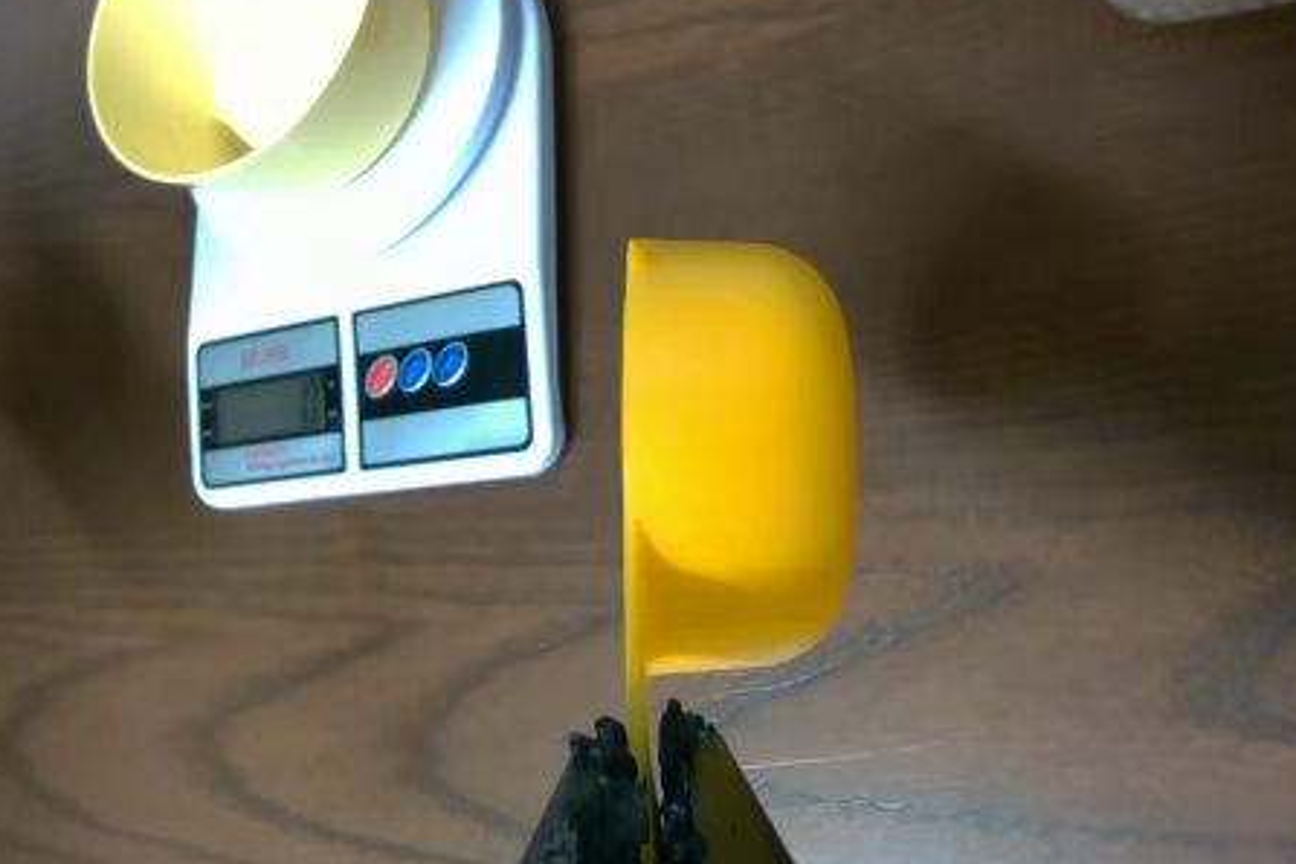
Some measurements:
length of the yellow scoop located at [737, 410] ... 4.9 centimetres
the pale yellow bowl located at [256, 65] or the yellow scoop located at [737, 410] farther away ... the pale yellow bowl
